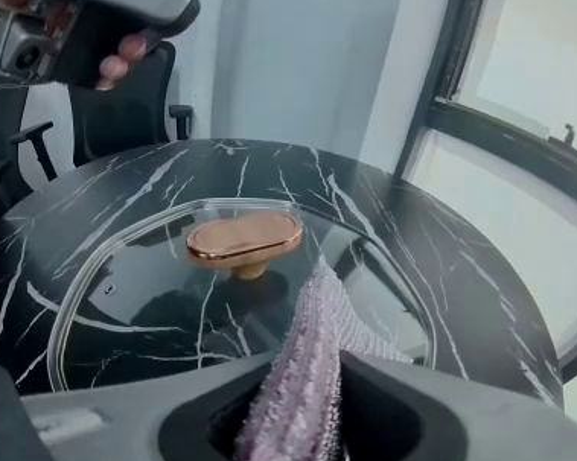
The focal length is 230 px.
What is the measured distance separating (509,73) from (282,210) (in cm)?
82.5

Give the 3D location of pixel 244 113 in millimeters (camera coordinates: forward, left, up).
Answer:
(953, 202, 513)

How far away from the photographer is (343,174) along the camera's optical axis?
1.536 feet

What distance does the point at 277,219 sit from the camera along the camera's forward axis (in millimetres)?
157

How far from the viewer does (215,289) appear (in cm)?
19.0

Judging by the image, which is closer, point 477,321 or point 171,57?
point 477,321

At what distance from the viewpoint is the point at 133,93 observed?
2.916ft

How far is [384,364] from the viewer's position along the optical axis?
0.073 m

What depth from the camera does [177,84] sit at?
3.000 feet

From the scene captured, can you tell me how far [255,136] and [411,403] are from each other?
3.302 ft

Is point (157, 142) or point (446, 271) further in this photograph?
point (157, 142)

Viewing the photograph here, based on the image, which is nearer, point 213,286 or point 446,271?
point 213,286

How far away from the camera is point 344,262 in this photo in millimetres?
235

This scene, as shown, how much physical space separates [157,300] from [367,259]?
20.9 centimetres

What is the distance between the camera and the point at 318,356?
7.9 cm

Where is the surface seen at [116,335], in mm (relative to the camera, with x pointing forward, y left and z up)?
(142, 128, -75)

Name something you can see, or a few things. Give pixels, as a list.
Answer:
- lilac mesh cloth [297,402]

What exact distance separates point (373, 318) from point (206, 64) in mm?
982
